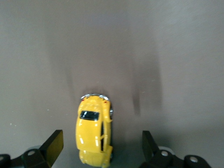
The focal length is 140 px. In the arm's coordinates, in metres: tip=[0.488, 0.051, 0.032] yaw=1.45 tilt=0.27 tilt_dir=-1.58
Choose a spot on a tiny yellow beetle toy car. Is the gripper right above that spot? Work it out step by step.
Tiny yellow beetle toy car: pixel (94, 131)
Spot straight below the gripper: (108, 127)
Offset right in the image: about -0.013 m
Offset up in the image: about -0.001 m
Image right, in the arm's axes = (cos(yaw), sin(yaw)) = (cos(1.45), sin(1.45)) = (0.121, 0.993)
Image up, in the arm's axes = (-sin(yaw), cos(yaw)) = (-0.993, 0.121)
Move = offset right * image right + offset up * image up = -0.013 * (0.121, 0.993) + (-0.001) * (-0.993, 0.121) = (-0.001, -0.013) m
Target = tip + move = (0.488, 0.051) + (-0.001, -0.013) = (0.487, 0.038) m
Length of the move = sqrt((-0.001)^2 + (-0.013)^2) = 0.013 m
Lined up (within 0.02 m)? 0.013 < 0.02, so yes
